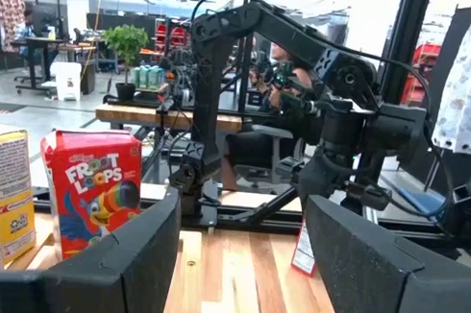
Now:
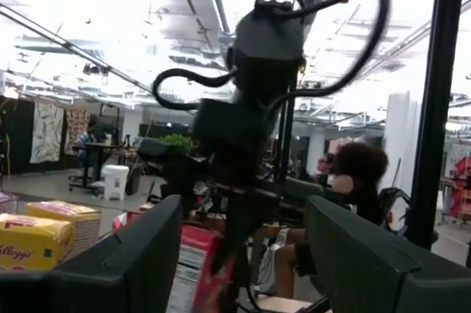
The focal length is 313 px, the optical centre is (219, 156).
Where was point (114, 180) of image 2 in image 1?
[67, 79]
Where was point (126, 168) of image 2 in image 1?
[78, 65]
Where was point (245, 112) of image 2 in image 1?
moved
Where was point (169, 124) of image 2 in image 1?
[121, 12]
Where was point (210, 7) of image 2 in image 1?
out of view
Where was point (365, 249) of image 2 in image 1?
on the gripper
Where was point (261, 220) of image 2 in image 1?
moved
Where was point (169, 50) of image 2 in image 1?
out of view
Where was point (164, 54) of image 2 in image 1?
out of view
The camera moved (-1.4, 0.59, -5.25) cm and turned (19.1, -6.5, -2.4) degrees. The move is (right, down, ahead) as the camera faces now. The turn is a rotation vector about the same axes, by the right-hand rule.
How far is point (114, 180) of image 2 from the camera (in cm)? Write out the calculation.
Match in image 1: (67, 79)
Lens distortion: small
Without the rotation = (67, 79) rotated by (-19.1, 6.5, 2.4) degrees = (113, 181)
Shift in x = 113 - 114 = -1 px, too small to triangulate
Depth: about 540.7 cm
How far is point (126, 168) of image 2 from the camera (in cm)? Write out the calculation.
Match in image 1: (78, 65)
Lens distortion: small
Without the rotation = (78, 65) rotated by (-19.1, 6.5, 2.4) degrees = (125, 169)
Shift in x = 125 - 126 = -1 px, too small to triangulate
Depth: about 550.4 cm
